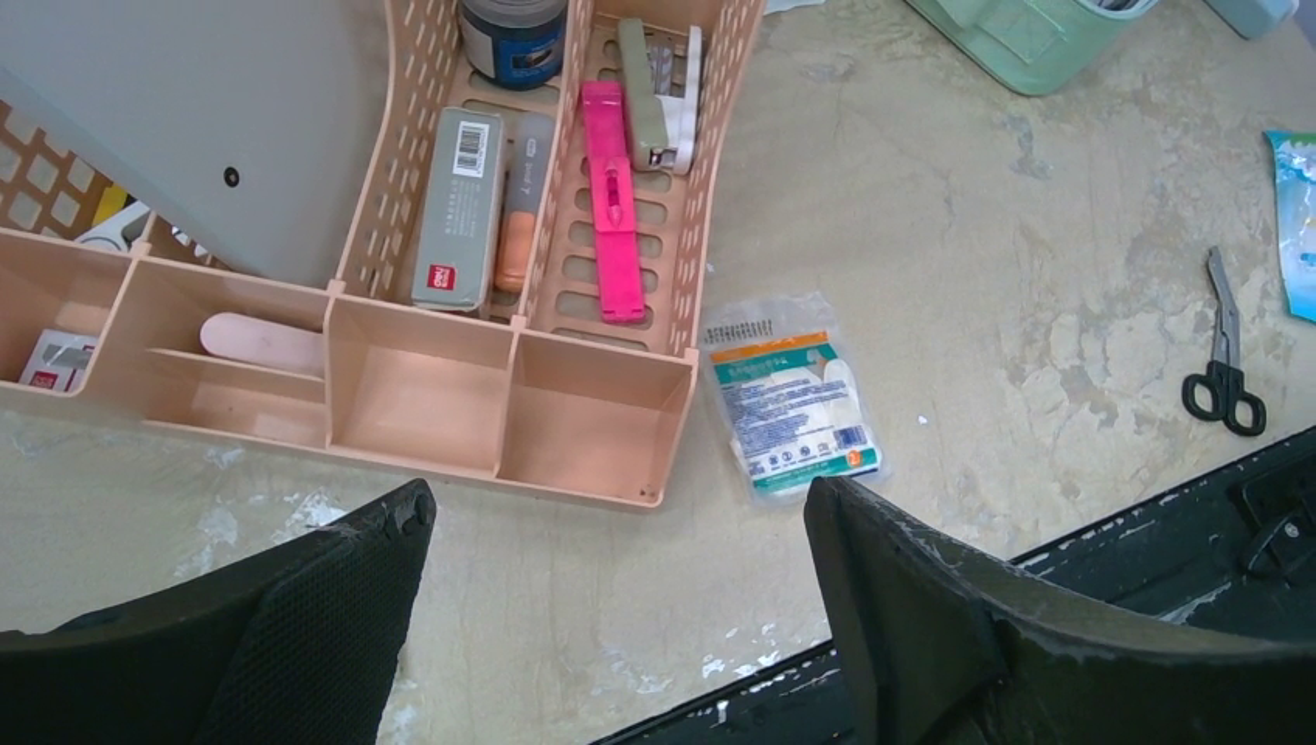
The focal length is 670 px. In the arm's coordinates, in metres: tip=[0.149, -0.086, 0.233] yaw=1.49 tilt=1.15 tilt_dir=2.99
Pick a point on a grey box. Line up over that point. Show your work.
Grey box: pixel (463, 194)
Spot straight below the gripper: (581, 552)
Offset right in the picture ≈ -0.071 m
Offset up in the picture ≈ 0.172 m
Picture right, in the arm's axes = (cos(yaw), sin(yaw)) = (cos(1.49), sin(1.49)) = (0.081, 0.997)
Picture up, in the arm's axes = (-sin(yaw), cos(yaw)) = (-0.997, 0.081)
Move = offset right × picture right + offset up × picture up = -0.071 × (0.081, 0.997) + 0.172 × (-0.997, 0.081) = (-0.177, -0.057) m
Target = tip + move = (0.149, -0.086) + (-0.177, -0.057) = (-0.028, -0.143) m
Distance to move = √((-0.177)² + (-0.057)²) = 0.186 m
Already lined up (within 0.02 m)? 0.186 ≥ 0.02, so no
